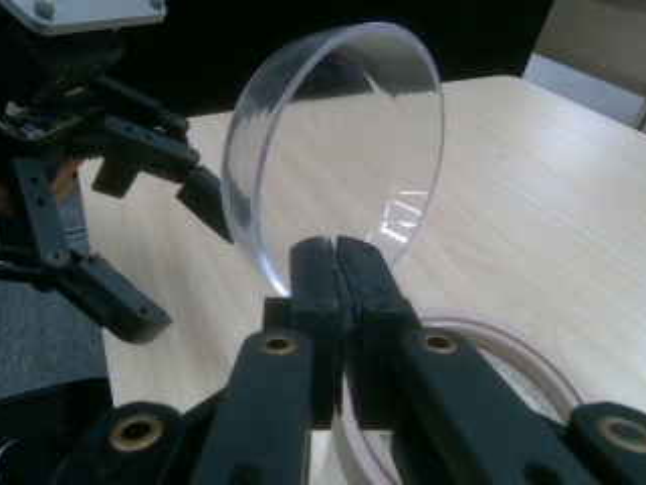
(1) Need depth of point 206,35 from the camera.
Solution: Around 0.721 metres
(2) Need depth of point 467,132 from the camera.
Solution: Around 0.501 metres
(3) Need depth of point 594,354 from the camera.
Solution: Around 0.274 metres
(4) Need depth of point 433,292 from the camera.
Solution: Around 0.303 metres
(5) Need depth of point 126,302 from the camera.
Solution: Around 0.161 metres
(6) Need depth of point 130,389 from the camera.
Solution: Around 0.226 metres
